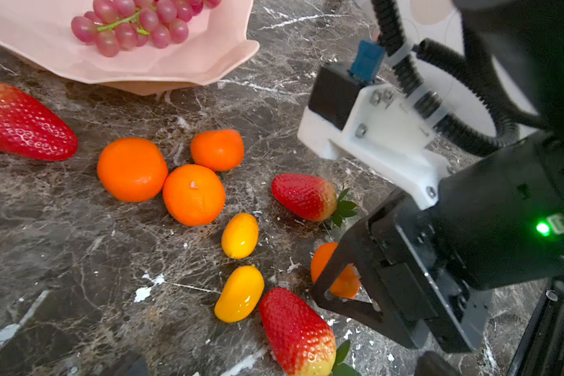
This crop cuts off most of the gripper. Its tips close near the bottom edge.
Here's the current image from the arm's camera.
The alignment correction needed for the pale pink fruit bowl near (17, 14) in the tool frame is 20 cm to the left and 12 cm up.
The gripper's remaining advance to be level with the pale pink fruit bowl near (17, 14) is 20 cm.
